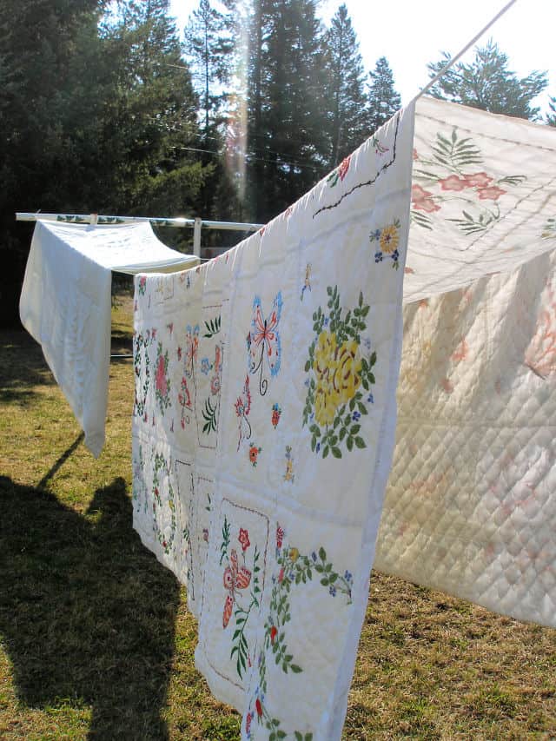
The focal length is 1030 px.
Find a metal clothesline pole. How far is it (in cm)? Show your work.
Position in the image: (137, 220)
Endpoints: (16, 215), (259, 228)
Apparent span = sqrt((259 - 16)**2 + (228 - 215)**2) = 243 px
True span ~ 115.4 cm
Depth = focal length * true span / apparent span = 1030 * 115.4 / 243 = 489.1 cm
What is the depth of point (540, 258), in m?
2.59
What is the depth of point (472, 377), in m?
2.66
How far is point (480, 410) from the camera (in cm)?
265.0
